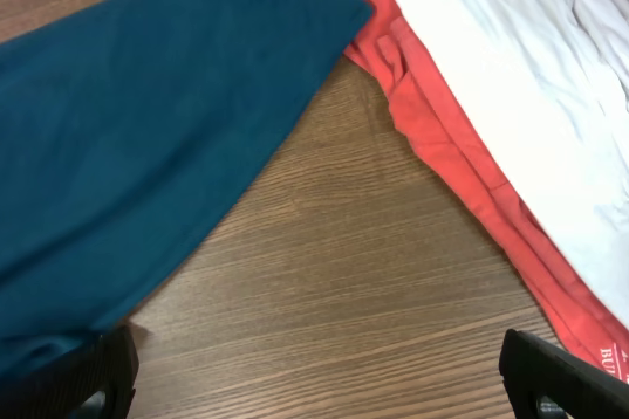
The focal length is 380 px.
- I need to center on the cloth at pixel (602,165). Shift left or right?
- Right.
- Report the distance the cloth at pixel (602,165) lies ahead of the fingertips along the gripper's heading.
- Roughly 18.5 cm.
